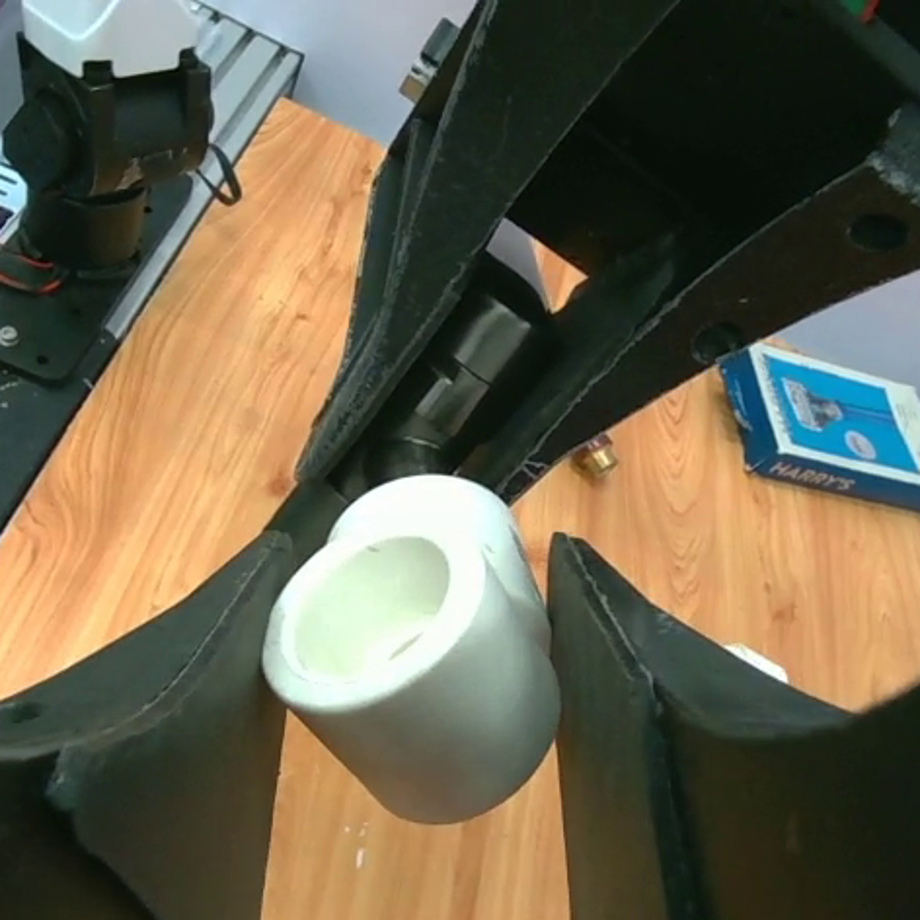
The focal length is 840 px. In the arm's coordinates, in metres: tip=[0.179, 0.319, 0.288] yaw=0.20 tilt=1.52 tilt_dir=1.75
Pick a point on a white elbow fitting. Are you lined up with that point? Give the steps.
White elbow fitting: pixel (406, 663)
Spot straight below the gripper: (385, 564)
Offset right in the picture ≈ -0.009 m (as if seen from straight overhead; perspective puts the point's pixel right of the landing spot)
Offset up in the picture ≈ -0.032 m
Picture right, in the arm's axes = (cos(yaw), sin(yaw)) = (cos(0.20), sin(0.20)) = (0.980, 0.199)
Picture up, in the arm's axes = (-sin(yaw), cos(yaw)) = (-0.199, 0.980)
Move = offset right * picture right + offset up * picture up = -0.009 * (0.980, 0.199) + (-0.032) * (-0.199, 0.980) = (-0.002, -0.033) m
Goal = tip + move = (0.179, 0.319) + (-0.002, -0.033) = (0.177, 0.286) m
Length of the move = sqrt((-0.002)^2 + (-0.033)^2) = 0.033 m
Lined up (within 0.02 m)? 0.033 >= 0.02, so no
